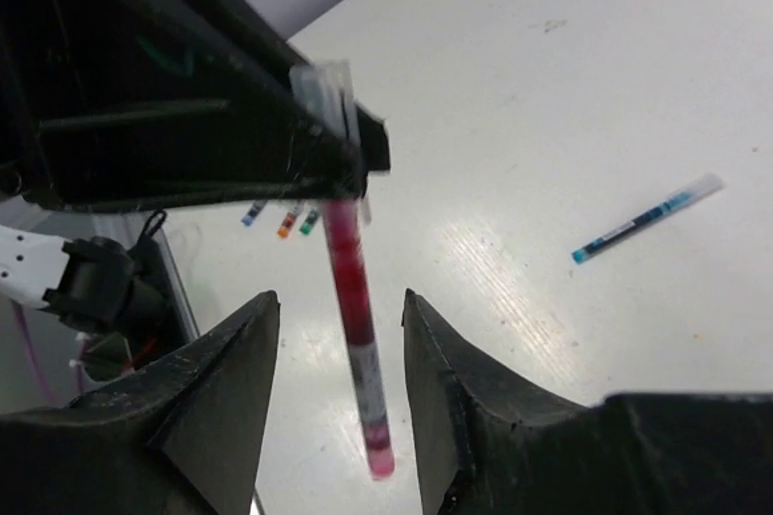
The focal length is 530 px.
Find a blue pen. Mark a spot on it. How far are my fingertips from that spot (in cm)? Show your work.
Where the fingertips would meet: pixel (337, 304), depth ≈ 14.9 cm
Blue pen: pixel (709, 183), depth ≈ 46.2 cm
Ahead = object depth − fingertip depth = 46.2 − 14.9 = 31.3 cm
Right of the fingertips ≈ 32.1 cm
Down from the fingertips ≈ -6.9 cm
Total distance = √(ahead² + right² + down²) = √(31.3² + 32.1² + (-6.9)²) = 45.4 cm
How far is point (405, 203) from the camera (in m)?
0.562
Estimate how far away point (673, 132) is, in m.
0.492
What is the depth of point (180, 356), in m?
0.099
